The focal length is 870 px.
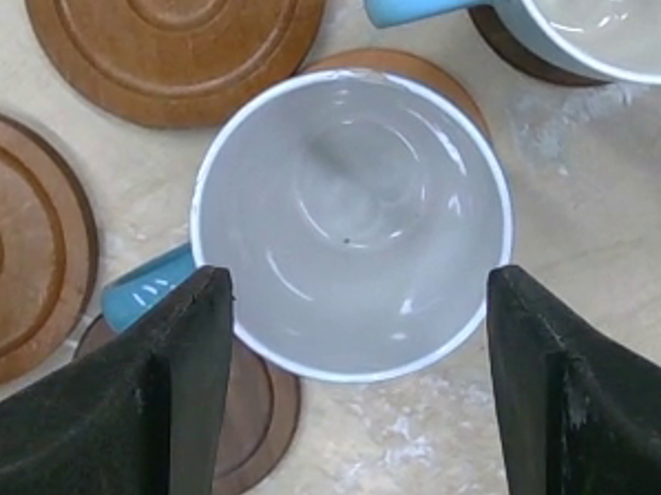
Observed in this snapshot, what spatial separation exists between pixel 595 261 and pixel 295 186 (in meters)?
0.119

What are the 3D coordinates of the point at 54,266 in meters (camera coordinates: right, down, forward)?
(-0.103, 0.007, 0.331)

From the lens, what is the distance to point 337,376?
0.228m

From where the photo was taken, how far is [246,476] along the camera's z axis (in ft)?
1.142

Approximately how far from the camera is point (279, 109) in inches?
9.11

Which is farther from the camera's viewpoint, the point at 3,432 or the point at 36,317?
the point at 36,317

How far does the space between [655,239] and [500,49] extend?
0.095 metres

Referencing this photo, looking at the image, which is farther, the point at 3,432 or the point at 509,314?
the point at 509,314

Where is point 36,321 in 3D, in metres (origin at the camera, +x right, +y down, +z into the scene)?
(-0.111, 0.028, 0.335)

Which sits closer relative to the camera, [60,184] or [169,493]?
[169,493]

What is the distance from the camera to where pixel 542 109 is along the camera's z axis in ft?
1.053

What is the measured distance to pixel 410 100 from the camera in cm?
23.0

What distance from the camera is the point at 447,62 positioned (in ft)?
1.046

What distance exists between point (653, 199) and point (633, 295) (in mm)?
38

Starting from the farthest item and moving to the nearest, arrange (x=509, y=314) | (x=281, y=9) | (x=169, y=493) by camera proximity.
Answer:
(x=281, y=9) > (x=509, y=314) > (x=169, y=493)

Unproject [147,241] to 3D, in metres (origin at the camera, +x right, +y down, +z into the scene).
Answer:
(-0.070, -0.003, 0.337)

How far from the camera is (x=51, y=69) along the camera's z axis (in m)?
0.326

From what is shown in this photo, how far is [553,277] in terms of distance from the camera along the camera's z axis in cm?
33.3

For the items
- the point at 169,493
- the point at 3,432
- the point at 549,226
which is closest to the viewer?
the point at 3,432

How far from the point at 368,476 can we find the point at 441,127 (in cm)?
17.0

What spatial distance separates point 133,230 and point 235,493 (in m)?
0.111

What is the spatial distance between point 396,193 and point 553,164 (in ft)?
0.204

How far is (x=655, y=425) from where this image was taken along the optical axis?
0.079 meters
